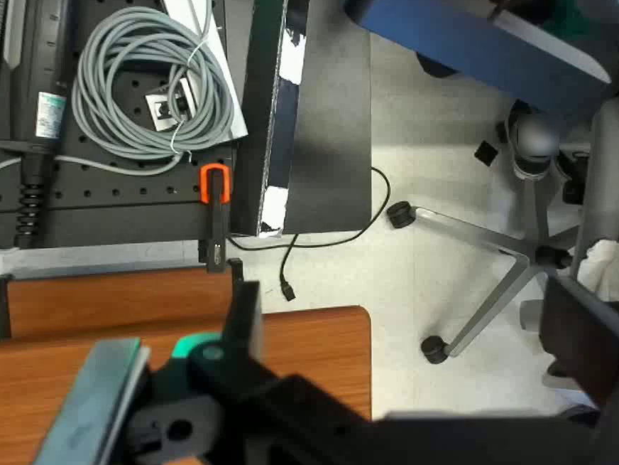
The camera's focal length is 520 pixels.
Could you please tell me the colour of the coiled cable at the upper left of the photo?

Grey

Distance of the point at (223,354) from the lens (centimeters)?

Approximately 11.2 centimeters.

Of the two, the point at (379,101) and the point at (322,163), which one is farther back?

The point at (379,101), it's more distant.

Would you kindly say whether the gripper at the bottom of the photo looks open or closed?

It appears open

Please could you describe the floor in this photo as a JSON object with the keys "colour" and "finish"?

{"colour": "off-white", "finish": "smooth and slightly shiny"}

Which sits in front relative to the camera, the point at (570,341) or the spot near (132,225)?

Going with the point at (570,341).

Is the point at (472,402) nearer to the camera than the point at (23,283), or the other way round?

The point at (23,283) sits closer.

